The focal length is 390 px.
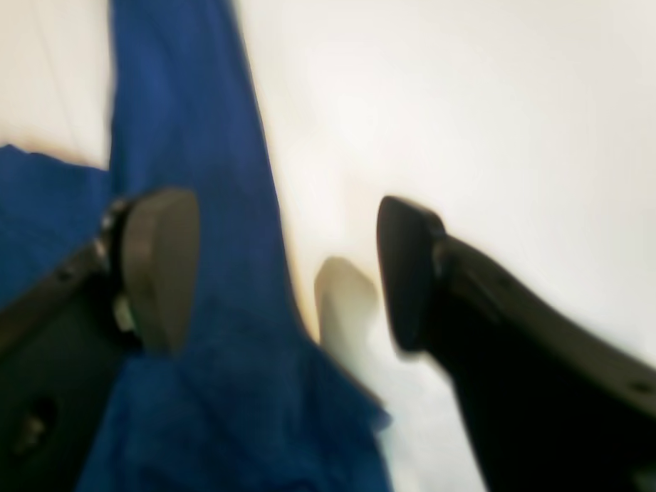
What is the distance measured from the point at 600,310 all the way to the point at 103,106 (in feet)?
0.917

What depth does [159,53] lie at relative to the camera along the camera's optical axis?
0.712ft

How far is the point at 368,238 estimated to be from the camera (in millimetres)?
194

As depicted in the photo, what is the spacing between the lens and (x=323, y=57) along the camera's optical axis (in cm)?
19.6

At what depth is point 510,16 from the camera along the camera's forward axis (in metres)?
0.178

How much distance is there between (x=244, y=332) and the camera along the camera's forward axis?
0.684 ft

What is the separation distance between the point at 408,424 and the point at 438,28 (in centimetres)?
18.5

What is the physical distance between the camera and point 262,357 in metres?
0.206

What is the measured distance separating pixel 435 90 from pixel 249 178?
0.100 m

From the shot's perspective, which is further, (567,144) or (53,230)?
(53,230)

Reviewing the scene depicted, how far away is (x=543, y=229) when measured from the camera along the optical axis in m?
0.178

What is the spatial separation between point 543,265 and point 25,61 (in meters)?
0.331

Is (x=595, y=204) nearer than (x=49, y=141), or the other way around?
(x=595, y=204)

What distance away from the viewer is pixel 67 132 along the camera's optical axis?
234 millimetres

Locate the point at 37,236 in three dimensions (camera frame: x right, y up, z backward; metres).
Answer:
(-0.199, 0.006, -0.245)

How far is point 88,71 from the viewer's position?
22.9 centimetres

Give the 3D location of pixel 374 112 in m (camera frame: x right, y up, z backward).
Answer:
(0.022, 0.065, -0.192)

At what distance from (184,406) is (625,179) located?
239mm

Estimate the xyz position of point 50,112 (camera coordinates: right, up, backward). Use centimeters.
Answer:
(-18.4, 8.8, -23.7)

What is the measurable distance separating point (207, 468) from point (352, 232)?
0.506ft
